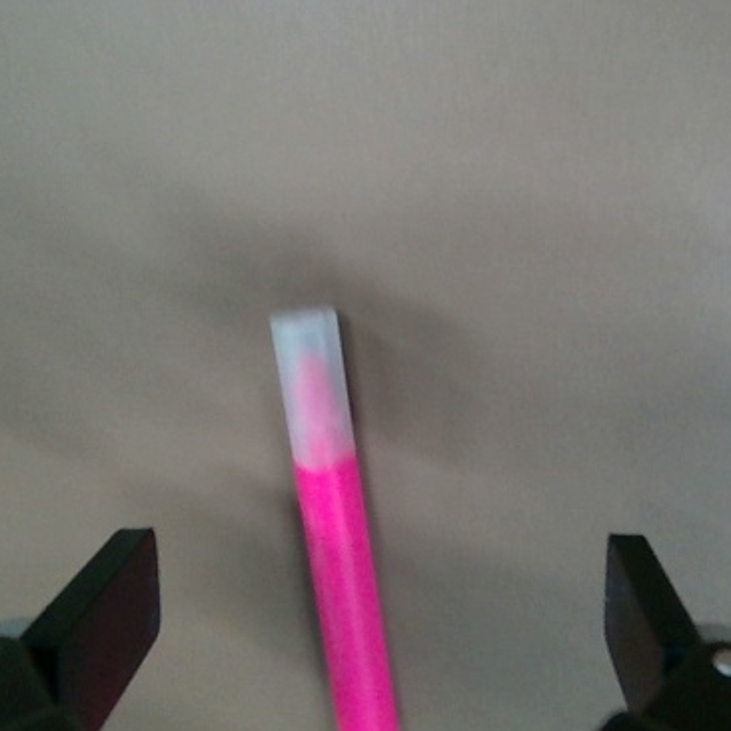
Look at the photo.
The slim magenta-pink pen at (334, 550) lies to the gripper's left.
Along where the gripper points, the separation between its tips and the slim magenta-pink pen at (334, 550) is 22 mm.
